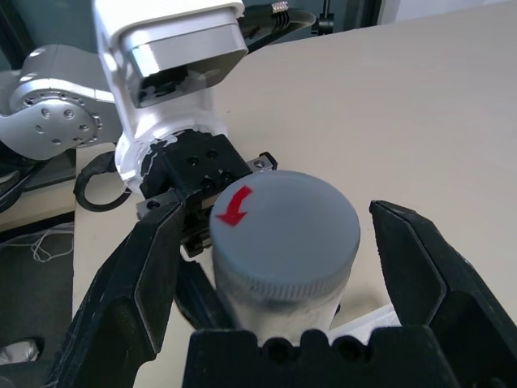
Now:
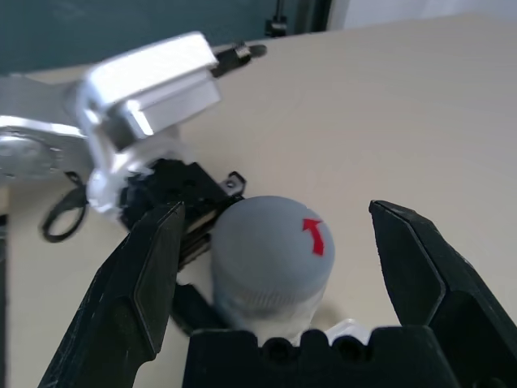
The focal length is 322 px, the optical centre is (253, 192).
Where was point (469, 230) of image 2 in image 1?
out of view
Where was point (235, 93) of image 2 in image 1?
[279, 88]
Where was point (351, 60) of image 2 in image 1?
[400, 52]
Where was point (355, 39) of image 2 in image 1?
[405, 31]
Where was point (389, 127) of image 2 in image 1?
[441, 115]
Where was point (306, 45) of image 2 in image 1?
[353, 40]
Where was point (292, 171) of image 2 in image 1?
[334, 160]
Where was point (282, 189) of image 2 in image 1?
[322, 177]
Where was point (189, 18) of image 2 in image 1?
hidden
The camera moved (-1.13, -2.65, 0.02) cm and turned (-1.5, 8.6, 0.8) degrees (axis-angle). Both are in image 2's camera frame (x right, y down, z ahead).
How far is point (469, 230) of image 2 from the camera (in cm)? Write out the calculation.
Match in image 1: out of view, so can't triangulate
Depth by eye ~ 37.3 cm
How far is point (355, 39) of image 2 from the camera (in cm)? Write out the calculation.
Match in image 1: (405, 31)
Lens distortion: small
Corrected for the turn = (405, 31) rotated by (1.5, -8.6, -0.8) degrees = (349, 28)
Parallax in y = 28 - 39 = -11 px
Pixels from centre = 28 - 192 = -164 px
Depth = (focal length * move down - pixels from centre * move ahead) / parallax = (322 * (-2.65) - (-164) * 0.02) / (-11) = (-853.3 - (-3.28)) / (-11) = -850.02 / (-11) = 77.3 cm
